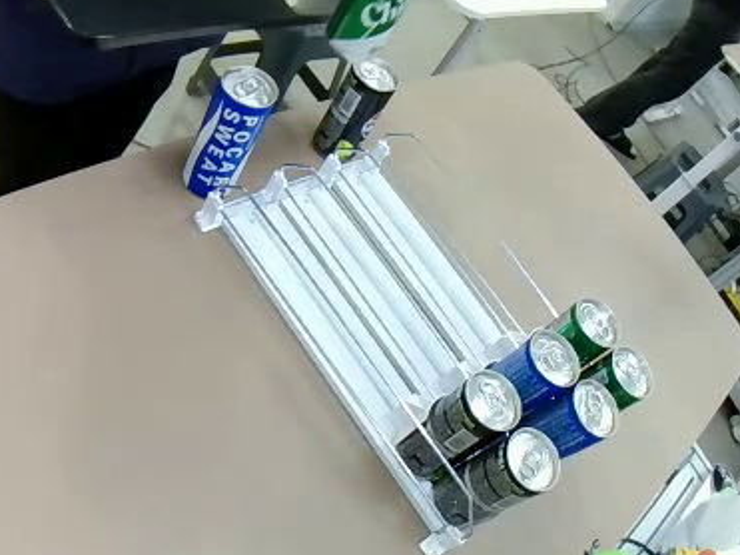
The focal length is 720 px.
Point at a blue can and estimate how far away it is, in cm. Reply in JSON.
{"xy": [246, 92], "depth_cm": 57.9}
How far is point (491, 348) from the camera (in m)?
0.734
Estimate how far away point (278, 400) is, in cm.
61.6
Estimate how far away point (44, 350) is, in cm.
54.9
